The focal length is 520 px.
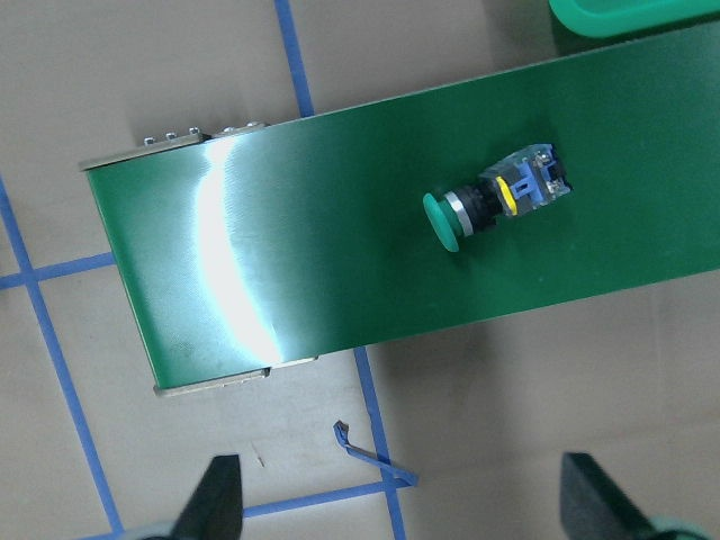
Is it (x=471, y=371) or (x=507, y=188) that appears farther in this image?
(x=471, y=371)

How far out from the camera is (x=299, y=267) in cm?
33.3

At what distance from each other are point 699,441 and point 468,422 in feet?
0.654

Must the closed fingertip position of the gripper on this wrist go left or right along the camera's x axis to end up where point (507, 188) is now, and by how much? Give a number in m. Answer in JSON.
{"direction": "right", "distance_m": 0.069}

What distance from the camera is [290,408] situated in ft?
1.414

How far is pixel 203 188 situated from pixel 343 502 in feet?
0.961

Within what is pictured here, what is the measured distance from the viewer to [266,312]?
339 millimetres

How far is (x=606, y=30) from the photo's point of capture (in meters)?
0.346

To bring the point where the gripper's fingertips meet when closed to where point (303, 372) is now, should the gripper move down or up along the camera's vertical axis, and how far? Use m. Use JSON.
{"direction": "down", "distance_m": 0.026}

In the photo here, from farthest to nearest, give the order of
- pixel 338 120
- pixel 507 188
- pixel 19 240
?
1. pixel 19 240
2. pixel 338 120
3. pixel 507 188

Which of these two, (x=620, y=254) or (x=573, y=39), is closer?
(x=620, y=254)

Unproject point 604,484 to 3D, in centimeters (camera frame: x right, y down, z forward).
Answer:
(5.8, 5.2, 12.5)

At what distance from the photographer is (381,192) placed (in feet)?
1.065

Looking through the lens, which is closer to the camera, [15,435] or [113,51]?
[113,51]

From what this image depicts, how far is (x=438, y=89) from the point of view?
31.3 cm

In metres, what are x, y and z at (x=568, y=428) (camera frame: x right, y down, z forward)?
(0.171, 0.133, 0.437)

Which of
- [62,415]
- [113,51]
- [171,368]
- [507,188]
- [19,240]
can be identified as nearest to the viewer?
[507,188]

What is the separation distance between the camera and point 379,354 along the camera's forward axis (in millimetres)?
422

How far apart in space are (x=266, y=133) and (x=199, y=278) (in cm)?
10.1

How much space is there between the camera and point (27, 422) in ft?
1.411

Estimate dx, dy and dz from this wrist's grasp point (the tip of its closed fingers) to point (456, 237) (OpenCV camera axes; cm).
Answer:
(4.3, -7.8, 15.5)

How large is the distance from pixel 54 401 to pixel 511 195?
39.3 cm

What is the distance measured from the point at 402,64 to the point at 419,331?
193 millimetres

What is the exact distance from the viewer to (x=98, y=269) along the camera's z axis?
0.405 m

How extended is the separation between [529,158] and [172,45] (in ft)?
0.861

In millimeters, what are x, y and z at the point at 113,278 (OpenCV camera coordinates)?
(-197, 7, 406)

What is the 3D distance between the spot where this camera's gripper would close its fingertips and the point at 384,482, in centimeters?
31.0
